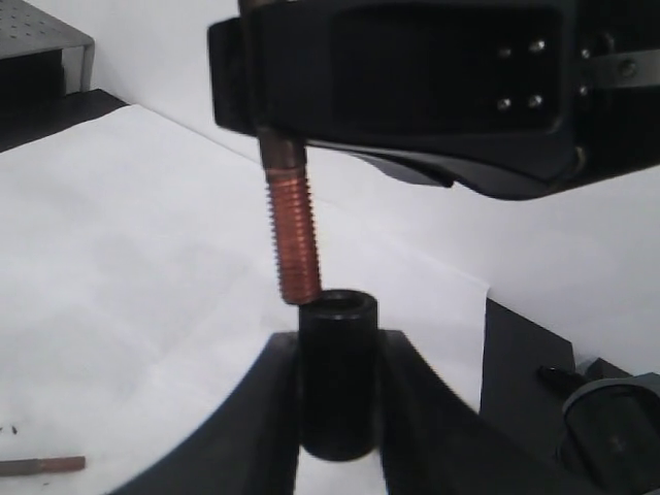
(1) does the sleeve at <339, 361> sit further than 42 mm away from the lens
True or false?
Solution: True
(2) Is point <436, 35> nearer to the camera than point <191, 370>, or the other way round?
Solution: The nearer one is point <436, 35>.
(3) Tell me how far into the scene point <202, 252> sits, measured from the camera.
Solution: The camera is 563 mm from point <202, 252>.
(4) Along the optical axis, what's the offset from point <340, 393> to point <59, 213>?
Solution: Around 420 mm deeper.
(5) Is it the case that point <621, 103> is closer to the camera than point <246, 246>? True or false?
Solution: True
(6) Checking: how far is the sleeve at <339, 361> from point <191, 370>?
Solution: Around 372 mm.
